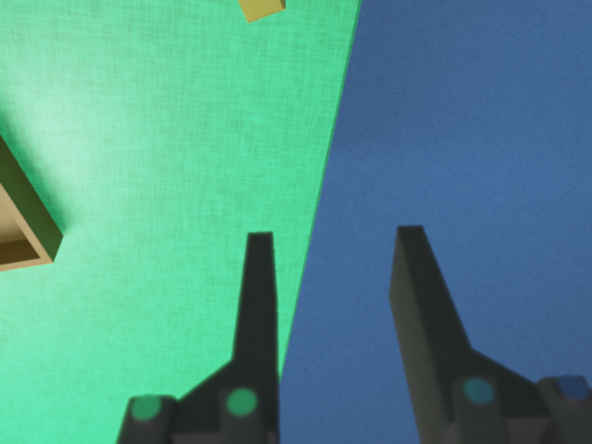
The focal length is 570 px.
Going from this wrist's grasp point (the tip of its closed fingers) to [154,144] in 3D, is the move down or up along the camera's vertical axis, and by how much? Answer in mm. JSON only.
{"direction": "up", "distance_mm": 55}

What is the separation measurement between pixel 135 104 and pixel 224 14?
0.071 metres

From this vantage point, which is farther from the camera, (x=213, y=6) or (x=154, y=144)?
(x=154, y=144)

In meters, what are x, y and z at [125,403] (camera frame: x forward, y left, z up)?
(0.505, 0.152, -0.161)

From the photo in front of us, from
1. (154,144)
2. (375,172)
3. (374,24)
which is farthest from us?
(375,172)

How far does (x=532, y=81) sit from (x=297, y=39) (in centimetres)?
102.0

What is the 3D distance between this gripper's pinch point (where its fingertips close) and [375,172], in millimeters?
1188

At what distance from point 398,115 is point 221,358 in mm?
858

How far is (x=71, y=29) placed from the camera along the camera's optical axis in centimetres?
28.2

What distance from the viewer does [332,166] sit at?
1.286 meters

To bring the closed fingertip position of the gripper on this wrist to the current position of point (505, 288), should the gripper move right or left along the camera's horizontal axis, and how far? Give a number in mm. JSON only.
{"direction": "right", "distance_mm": 576}

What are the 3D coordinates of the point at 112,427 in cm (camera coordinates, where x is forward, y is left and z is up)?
(53.1, 17.1, -19.2)

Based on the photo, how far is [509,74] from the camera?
1.153 meters

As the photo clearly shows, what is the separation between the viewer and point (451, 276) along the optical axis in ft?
5.069

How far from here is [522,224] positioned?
142.9cm

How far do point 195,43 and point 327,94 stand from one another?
7.5 centimetres

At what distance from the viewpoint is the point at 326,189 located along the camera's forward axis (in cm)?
132.7

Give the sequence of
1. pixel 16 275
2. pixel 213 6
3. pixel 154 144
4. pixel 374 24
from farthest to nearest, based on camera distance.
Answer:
pixel 374 24 > pixel 16 275 > pixel 154 144 > pixel 213 6

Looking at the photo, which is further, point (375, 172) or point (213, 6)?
point (375, 172)

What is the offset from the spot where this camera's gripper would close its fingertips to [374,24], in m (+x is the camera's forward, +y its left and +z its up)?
(0.939, -0.138, 0.383)

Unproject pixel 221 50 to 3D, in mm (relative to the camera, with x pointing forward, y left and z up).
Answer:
(292, 38, 88)

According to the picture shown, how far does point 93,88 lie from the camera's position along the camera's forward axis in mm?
303

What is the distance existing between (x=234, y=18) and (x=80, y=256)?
0.198m

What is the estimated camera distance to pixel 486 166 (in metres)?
1.305

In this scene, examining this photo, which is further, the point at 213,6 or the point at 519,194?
the point at 519,194

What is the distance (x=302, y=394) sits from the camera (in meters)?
1.898

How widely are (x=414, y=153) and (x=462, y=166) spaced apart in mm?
123
